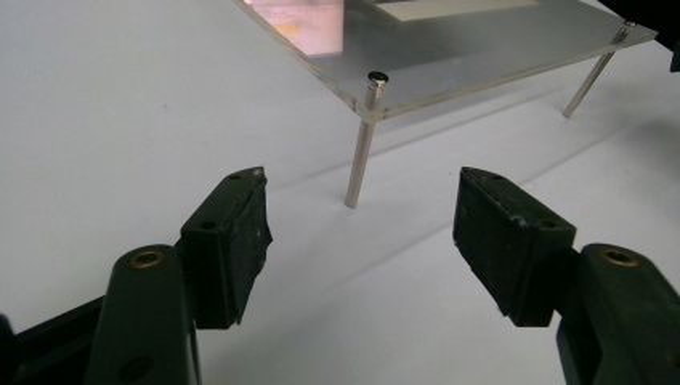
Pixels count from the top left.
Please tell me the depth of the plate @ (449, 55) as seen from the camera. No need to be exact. 0.16 metres.
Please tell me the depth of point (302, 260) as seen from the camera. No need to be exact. 0.15 metres.
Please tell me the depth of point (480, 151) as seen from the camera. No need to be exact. 0.23 metres.
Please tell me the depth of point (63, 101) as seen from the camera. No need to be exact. 0.17 metres.
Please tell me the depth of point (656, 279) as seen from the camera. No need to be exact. 0.06 metres.
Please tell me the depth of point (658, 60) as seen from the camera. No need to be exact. 0.40 metres.
